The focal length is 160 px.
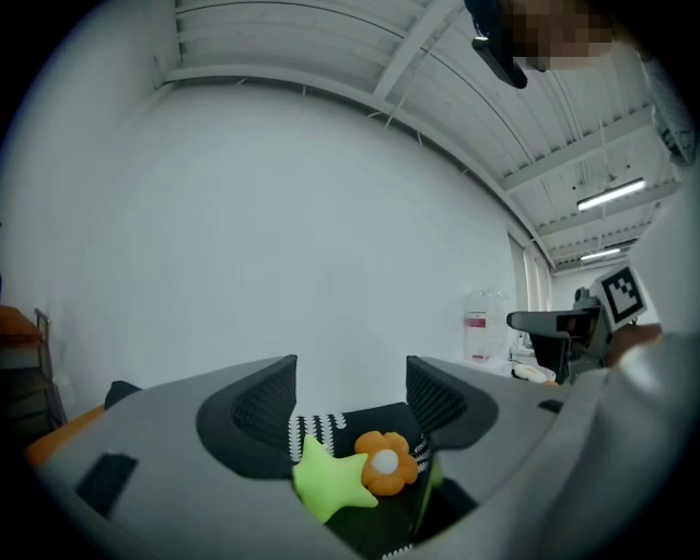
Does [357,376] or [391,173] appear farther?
[391,173]

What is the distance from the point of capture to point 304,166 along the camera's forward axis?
2.539ft

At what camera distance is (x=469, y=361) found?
903 millimetres

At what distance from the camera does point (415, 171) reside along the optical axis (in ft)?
3.700

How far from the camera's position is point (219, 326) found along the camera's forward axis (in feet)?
1.701

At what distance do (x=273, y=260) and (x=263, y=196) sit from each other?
0.327m

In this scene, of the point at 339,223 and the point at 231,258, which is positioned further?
the point at 339,223

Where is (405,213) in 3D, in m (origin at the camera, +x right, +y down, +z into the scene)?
(0.318, -0.418, 0.982)

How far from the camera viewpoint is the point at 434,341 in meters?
0.902

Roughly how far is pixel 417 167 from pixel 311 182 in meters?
0.921

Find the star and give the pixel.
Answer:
(328, 485)

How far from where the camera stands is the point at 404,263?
2.972 feet

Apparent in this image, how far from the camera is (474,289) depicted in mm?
1152

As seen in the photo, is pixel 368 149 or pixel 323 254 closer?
pixel 323 254

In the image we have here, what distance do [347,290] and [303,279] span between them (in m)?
0.201

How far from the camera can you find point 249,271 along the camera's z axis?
60.2 centimetres

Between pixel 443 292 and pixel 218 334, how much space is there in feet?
3.968

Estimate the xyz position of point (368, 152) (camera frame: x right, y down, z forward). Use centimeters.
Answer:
(8.9, -87.9, 97.4)
